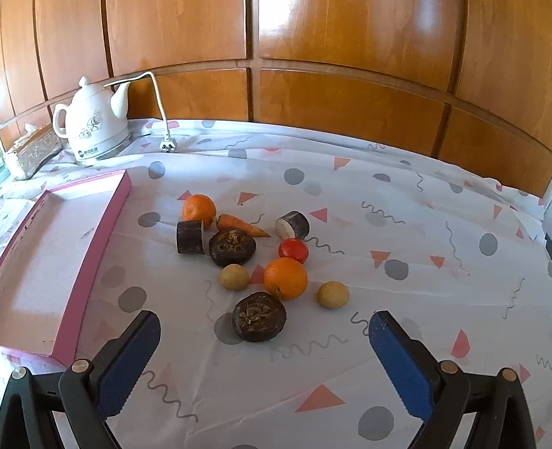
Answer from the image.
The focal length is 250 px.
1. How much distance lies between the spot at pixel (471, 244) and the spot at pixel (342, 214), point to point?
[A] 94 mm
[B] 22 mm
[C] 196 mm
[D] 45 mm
C
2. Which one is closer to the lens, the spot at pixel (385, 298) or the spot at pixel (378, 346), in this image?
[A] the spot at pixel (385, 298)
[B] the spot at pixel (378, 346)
B
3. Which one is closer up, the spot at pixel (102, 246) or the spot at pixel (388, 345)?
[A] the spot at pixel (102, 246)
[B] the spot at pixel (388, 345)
B
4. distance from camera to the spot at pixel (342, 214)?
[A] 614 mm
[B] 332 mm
B
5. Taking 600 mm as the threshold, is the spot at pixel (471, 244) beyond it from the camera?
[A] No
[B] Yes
A
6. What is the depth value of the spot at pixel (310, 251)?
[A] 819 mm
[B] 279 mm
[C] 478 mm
B
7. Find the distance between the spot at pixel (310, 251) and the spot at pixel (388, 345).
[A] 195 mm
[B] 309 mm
A
